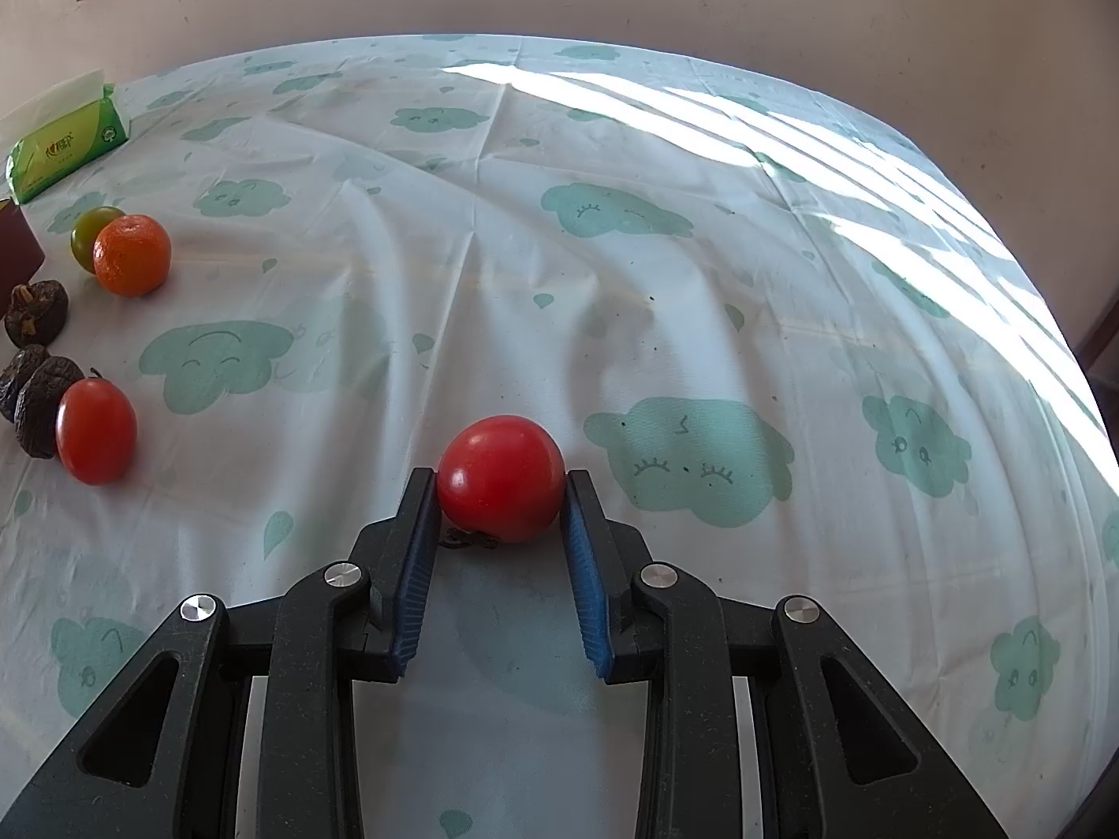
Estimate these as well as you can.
### need width of the round red tomato located at (x=499, y=478)
0.030 metres

### The round red tomato located at (x=499, y=478) — depth?
Maybe 0.104 metres.

### From the camera, how far is the counter located at (x=574, y=296)?
Estimated at 0.176 metres.

